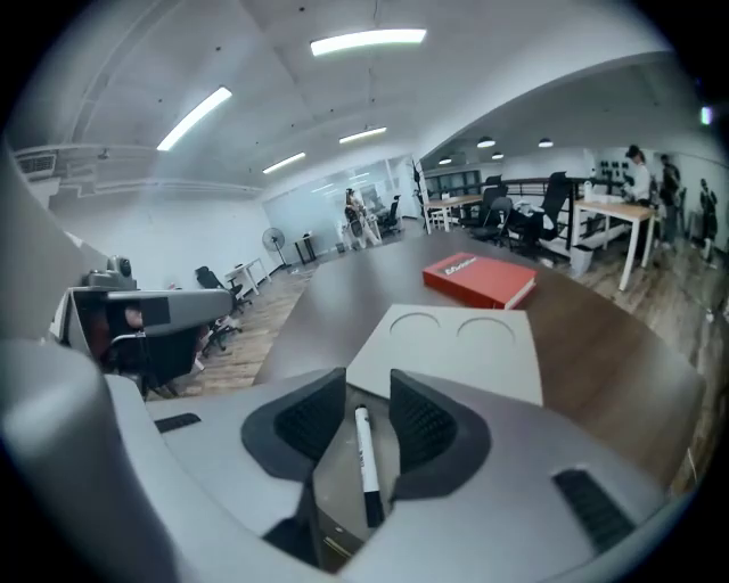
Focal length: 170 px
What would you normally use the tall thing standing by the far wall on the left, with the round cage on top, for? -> Blowing air to cool people
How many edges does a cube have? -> 12 edges
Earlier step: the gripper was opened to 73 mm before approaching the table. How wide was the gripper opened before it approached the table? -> 73 mm
For this image, determine the depth of the red book at (478, 280). Use m. A rough figure will do. Number only. -> 0.3
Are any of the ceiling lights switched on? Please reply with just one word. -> Yes
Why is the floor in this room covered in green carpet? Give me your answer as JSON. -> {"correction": "The floor isn't green carpet; it has a brownish wood-plank look."}
